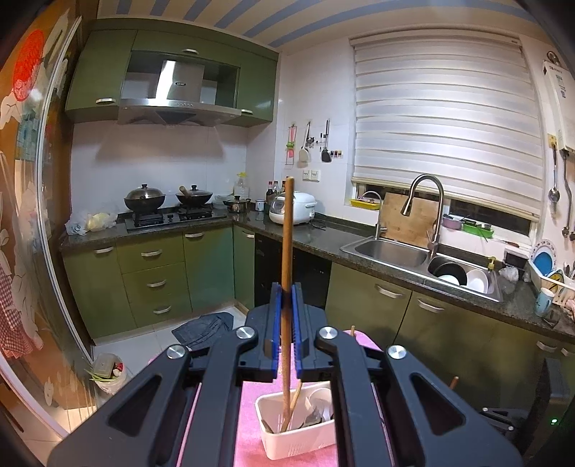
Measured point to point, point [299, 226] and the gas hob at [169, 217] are 3 ft apart.
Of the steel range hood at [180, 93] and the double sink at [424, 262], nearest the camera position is the double sink.
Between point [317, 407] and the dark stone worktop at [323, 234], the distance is 4 ft.
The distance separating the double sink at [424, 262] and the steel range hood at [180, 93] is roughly 6 ft.
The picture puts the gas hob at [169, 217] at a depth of 5 ft.
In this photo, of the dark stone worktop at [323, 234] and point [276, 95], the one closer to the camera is the dark stone worktop at [323, 234].
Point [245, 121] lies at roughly 6 ft from the camera.
